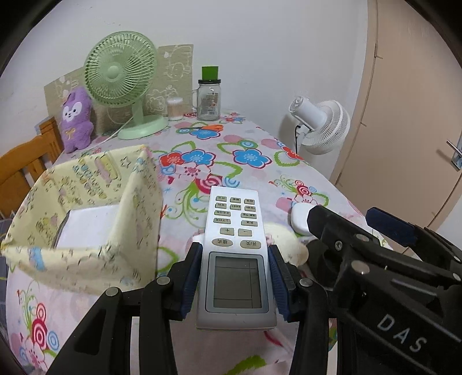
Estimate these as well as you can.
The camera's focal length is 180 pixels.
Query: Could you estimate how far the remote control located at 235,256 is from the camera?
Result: Approximately 107 millimetres
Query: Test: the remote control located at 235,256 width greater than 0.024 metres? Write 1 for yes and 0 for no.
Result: 1
